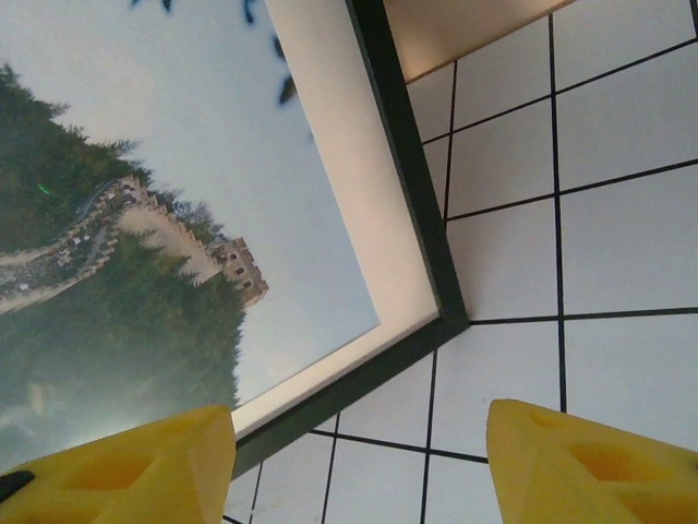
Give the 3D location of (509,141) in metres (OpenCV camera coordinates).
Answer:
(0.144, -0.112, 0.384)

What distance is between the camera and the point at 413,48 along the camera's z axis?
46.9 cm

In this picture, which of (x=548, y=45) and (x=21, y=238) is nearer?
(x=21, y=238)

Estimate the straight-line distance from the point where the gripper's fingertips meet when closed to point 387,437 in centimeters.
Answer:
28.8

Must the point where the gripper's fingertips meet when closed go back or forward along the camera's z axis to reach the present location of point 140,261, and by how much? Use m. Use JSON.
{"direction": "forward", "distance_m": 0.124}

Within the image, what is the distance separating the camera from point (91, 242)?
0.20m

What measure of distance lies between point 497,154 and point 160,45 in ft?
0.96

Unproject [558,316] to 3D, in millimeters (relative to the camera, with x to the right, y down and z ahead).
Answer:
(148, 35, 302)

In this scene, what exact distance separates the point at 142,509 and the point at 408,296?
0.839 ft

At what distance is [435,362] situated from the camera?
354mm

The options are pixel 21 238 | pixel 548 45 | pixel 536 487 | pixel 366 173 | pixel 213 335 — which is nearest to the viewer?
pixel 536 487

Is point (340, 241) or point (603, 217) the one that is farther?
point (603, 217)

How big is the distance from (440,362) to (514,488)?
0.28 meters

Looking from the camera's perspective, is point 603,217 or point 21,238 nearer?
point 21,238

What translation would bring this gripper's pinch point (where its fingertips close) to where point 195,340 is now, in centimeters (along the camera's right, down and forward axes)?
(-8.7, 0.6, 14.5)

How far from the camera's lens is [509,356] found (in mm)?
314

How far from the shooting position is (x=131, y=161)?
206mm

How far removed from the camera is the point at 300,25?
0.23 meters

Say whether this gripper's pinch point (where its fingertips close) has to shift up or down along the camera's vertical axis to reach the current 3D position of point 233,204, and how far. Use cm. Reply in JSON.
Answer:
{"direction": "up", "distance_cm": 6.8}

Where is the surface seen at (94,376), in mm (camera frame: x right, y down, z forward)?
(-129, 55, 217)

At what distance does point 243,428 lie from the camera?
0.26 metres

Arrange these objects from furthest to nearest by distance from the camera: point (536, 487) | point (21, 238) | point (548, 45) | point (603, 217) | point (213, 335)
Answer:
point (548, 45)
point (603, 217)
point (213, 335)
point (21, 238)
point (536, 487)

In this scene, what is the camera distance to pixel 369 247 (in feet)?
0.91

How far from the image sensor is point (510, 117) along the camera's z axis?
1.290 feet

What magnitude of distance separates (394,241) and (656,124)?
0.21 metres

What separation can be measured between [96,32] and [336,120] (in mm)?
122
